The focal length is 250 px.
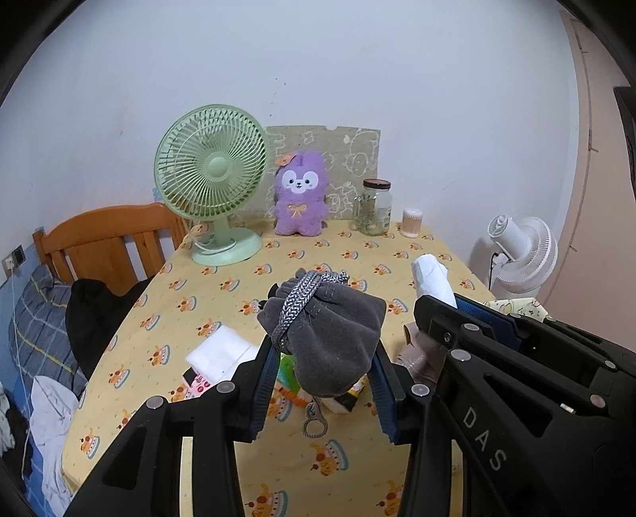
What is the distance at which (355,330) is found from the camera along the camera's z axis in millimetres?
98

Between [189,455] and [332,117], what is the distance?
0.738m

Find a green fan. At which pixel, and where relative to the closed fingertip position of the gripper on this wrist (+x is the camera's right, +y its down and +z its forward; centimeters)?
[211,179], offset (-18.2, -19.9, 22.4)

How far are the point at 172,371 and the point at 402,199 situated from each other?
0.722m

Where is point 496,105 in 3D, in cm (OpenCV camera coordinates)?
(59.8, -58.7, 51.1)

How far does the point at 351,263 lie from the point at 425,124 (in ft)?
1.622

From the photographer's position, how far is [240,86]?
0.472 metres

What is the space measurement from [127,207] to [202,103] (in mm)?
398

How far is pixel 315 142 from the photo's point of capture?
0.590m

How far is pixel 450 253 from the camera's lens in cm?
55.5

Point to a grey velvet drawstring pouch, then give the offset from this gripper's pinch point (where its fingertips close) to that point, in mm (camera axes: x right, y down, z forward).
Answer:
(330, 334), offset (4, -13, -36)

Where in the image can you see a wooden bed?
[107, 238]

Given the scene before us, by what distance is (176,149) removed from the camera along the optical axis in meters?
0.307

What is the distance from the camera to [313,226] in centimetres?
60.1

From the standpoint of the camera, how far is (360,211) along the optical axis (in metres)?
0.605

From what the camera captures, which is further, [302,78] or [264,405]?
[302,78]

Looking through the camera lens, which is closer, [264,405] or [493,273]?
[264,405]

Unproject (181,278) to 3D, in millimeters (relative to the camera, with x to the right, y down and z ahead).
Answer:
(-286, 0, 446)

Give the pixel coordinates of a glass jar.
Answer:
(374,206)

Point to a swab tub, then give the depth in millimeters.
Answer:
(412,223), 610 millimeters

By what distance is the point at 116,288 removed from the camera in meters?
0.715

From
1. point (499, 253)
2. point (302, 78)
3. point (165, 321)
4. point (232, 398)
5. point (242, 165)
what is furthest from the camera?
point (499, 253)

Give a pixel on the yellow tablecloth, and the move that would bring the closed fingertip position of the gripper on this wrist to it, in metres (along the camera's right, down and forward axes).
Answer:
(318,254), offset (-0.006, -0.086, 0.399)
